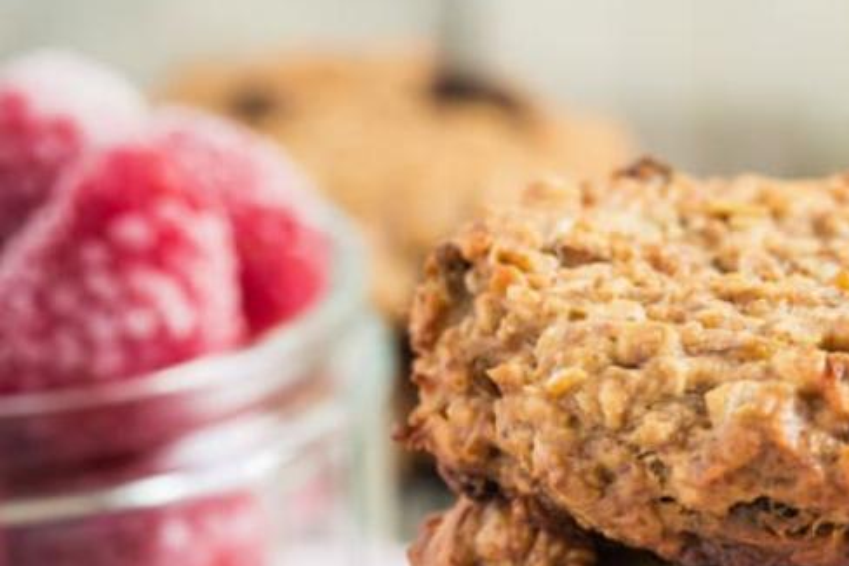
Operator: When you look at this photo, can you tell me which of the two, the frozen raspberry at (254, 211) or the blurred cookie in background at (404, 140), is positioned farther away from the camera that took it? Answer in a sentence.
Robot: For the frozen raspberry at (254, 211) versus the blurred cookie in background at (404, 140), the deeper object is the blurred cookie in background.
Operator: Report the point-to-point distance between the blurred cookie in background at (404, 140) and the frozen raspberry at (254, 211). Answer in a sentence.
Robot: Going straight from the blurred cookie in background at (404, 140) to the frozen raspberry at (254, 211) covers 12 centimeters.
